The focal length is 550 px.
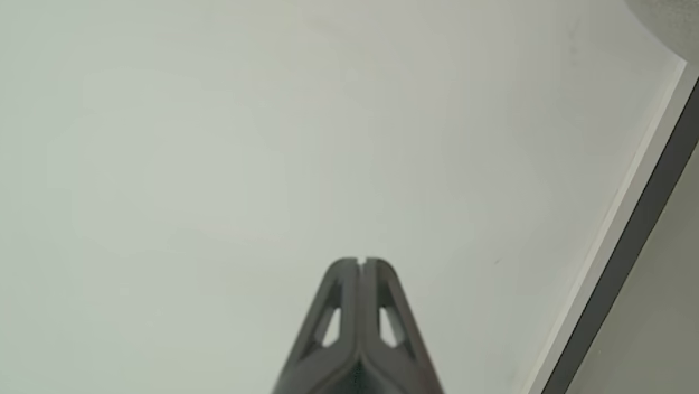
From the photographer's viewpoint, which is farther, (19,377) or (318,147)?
(19,377)

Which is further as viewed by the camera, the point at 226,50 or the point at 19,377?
the point at 19,377

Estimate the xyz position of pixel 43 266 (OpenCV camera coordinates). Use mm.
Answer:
(-396, 90, 707)

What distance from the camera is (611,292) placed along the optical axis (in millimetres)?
764

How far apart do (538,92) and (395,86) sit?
6.66 inches

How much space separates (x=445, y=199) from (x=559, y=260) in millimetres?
194

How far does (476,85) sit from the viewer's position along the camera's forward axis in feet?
2.079

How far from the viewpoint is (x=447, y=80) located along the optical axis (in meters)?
0.630

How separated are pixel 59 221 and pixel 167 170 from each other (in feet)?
0.509

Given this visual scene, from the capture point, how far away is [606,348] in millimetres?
772

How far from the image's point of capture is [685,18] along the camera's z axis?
29.8 cm

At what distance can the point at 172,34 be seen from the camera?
0.597 meters

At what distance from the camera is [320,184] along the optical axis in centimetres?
67.7

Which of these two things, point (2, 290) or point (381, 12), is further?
point (2, 290)

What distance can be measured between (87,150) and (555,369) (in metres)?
0.718

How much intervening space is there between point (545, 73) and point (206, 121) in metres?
0.393

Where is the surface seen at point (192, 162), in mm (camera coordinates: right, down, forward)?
(-186, -40, 659)

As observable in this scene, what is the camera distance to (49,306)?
733 mm

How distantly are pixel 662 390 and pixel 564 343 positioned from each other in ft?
0.515

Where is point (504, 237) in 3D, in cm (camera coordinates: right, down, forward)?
(20.7, 5.4, 72.1)

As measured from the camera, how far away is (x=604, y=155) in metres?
0.678
